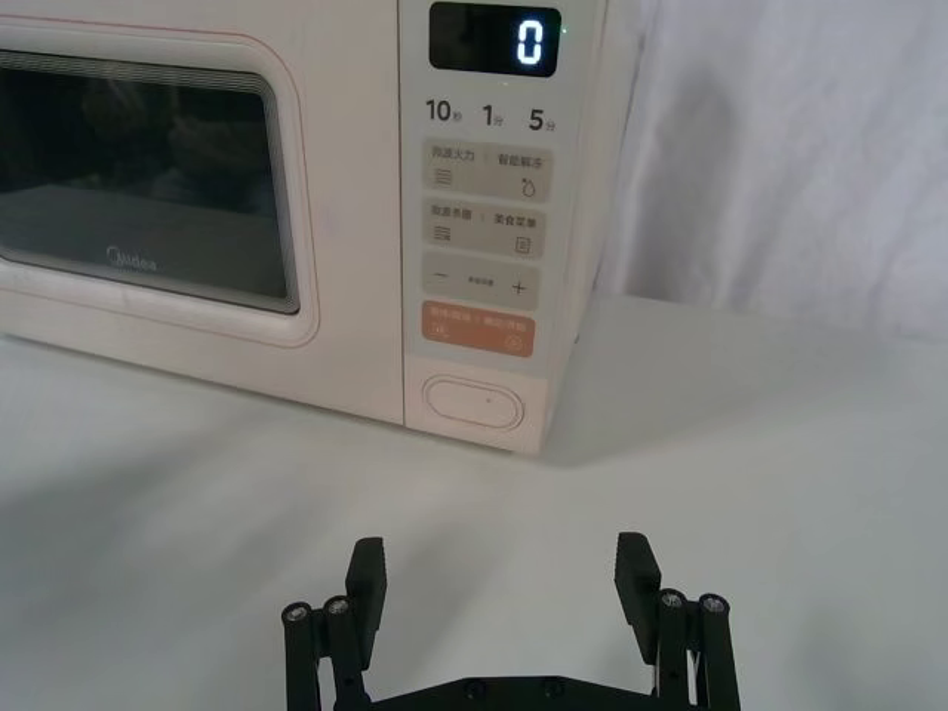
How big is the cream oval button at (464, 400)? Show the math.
Real span ≈ 5.5 cm
Edges: (425, 393), (522, 412)
Apparent span = √((522 − 425)² + (412 − 393)²) = 99 px
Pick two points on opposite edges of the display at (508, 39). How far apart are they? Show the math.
Real span ≈ 5.1 cm
Edges: (430, 34), (558, 43)
Apparent span = √((558 − 430)² + (43 − 34)²) = 128 px
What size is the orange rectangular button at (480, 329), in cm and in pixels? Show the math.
Real span ≈ 5.9 cm
Edges: (422, 319), (534, 339)
Apparent span = √((534 − 422)² + (339 − 319)²) = 114 px
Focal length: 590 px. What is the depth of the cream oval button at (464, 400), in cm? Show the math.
Distance from the camera = focal length × real span / apparent span = 590 × 5.5 / 99 = 32.8 cm
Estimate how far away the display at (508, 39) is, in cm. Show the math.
Distance from the camera = focal length × real span / apparent span = 590 × 5.1 / 128 = 23.5 cm
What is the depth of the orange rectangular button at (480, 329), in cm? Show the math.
Distance from the camera = focal length × real span / apparent span = 590 × 5.9 / 114 = 30.5 cm
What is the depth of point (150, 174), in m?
0.31
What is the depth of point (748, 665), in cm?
24.4
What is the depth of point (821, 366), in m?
0.46
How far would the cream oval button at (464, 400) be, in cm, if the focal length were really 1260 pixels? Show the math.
Distance from the camera = focal length × real span / apparent span = 1260 × 5.5 / 99 = 70.0 cm
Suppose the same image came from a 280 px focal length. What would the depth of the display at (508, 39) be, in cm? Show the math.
Distance from the camera = focal length × real span / apparent span = 280 × 5.1 / 128 = 11.2 cm
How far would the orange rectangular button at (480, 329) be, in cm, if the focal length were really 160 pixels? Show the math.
Distance from the camera = focal length × real span / apparent span = 160 × 5.9 / 114 = 8.3 cm
